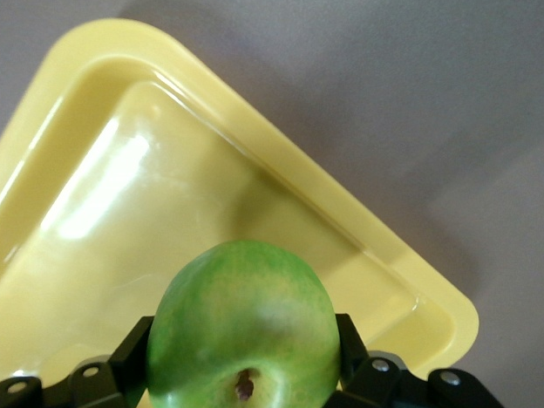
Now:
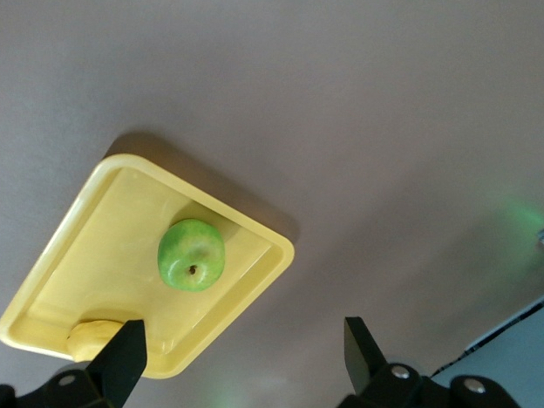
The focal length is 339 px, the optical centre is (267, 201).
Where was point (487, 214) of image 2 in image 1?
out of view
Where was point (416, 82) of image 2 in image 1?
out of view
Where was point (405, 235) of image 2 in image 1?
out of view
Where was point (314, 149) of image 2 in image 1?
out of view
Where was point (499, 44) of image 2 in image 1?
out of view
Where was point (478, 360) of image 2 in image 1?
out of view
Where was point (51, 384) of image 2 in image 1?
on the gripper
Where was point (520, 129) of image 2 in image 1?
out of view
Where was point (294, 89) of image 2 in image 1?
out of view
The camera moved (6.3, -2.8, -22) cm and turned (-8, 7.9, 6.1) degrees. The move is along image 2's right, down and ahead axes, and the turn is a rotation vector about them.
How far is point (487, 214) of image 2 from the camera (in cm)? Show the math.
Same point in image 1: out of view, so can't triangulate
Estimated depth ≈ 51.5 cm
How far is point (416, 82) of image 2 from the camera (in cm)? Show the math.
Same point in image 1: out of view, so can't triangulate
Estimated depth ≈ 37.3 cm
